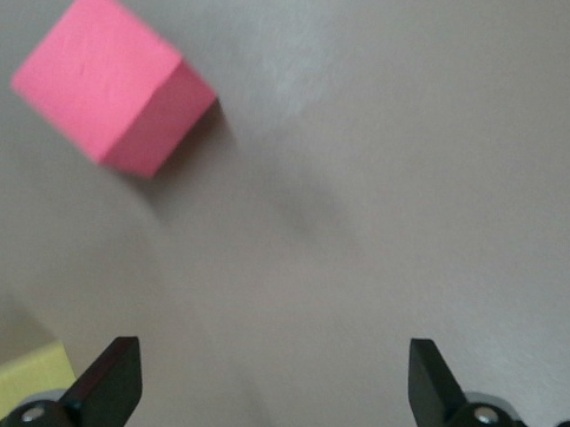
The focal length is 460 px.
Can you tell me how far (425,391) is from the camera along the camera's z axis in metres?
0.130

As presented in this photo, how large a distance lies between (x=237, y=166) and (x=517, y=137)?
15.4 centimetres

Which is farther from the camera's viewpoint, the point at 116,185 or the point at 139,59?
the point at 116,185

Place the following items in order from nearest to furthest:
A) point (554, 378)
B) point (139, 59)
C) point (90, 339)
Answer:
point (139, 59) → point (554, 378) → point (90, 339)

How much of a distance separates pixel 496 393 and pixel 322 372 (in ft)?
0.304

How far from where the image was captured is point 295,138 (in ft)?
0.839

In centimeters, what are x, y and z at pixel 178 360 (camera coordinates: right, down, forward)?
(-5.9, 8.2, 26.3)

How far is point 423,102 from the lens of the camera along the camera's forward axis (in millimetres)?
247

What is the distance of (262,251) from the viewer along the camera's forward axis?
257 millimetres

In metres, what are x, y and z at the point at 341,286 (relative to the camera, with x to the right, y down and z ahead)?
(0.031, 0.040, 0.252)

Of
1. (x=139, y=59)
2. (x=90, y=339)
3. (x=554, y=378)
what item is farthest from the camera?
(x=90, y=339)

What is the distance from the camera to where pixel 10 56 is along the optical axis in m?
0.279

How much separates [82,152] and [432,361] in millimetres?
228

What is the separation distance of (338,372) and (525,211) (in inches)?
5.25

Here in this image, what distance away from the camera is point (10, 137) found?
278mm

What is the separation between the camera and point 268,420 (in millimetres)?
256

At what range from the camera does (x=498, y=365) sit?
241mm

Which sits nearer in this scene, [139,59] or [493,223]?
[139,59]

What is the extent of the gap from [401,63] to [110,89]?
0.152 metres

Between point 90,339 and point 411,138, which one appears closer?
point 411,138

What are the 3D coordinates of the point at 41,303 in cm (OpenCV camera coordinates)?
(-14.2, 5.2, 27.3)

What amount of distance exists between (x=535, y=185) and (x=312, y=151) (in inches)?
4.80

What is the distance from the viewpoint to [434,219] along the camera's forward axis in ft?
0.806
